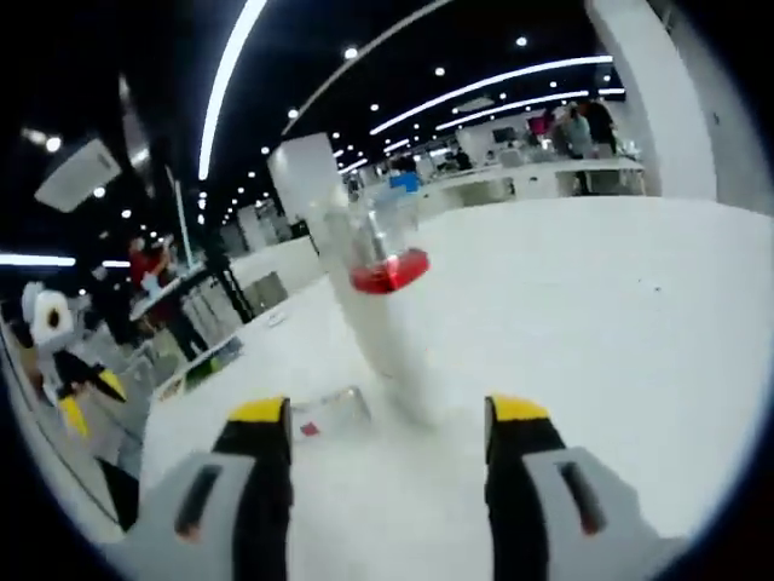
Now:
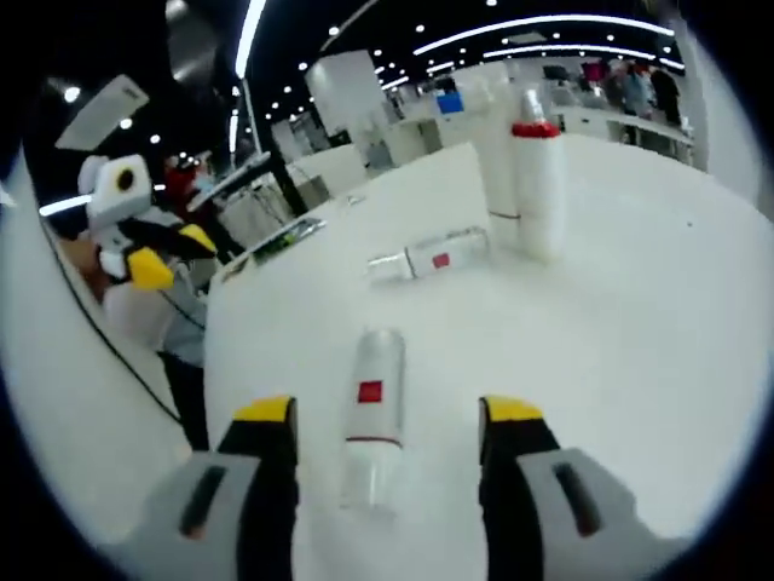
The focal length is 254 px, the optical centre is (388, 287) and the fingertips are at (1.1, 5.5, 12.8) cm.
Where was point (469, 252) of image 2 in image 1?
[341, 421]
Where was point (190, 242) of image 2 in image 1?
[107, 387]
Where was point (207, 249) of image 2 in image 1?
[120, 396]
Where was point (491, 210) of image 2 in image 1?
[371, 364]
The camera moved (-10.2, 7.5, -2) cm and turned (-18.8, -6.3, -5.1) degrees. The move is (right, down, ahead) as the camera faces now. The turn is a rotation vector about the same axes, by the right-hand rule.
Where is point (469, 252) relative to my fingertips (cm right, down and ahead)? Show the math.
Same point in image 1: (341, 421)
Lens distortion: too large to triangulate
Depth by eye ≈ 23.7 cm
Right of the camera ≈ 7.9 cm
Down from the camera ≈ -3.4 cm
From the fingertips = (right, down, depth) - fingertips = (7.9, -3.4, 23.7) - (1.1, 5.5, 12.8) = (6.8, -8.9, 10.9) cm
Between the fingers? no
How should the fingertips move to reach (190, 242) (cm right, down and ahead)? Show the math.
Same point in image 1: (107, 387)
Lens distortion: too large to triangulate
Depth by eye ≈ 17.4 cm
Right of the camera ≈ -17.9 cm
Down from the camera ≈ -4.0 cm
From the fingertips = (right, down, depth) - fingertips = (-17.9, -4.0, 17.4) - (1.1, 5.5, 12.8) = (-19.0, -9.5, 4.6) cm
Between the fingers? no
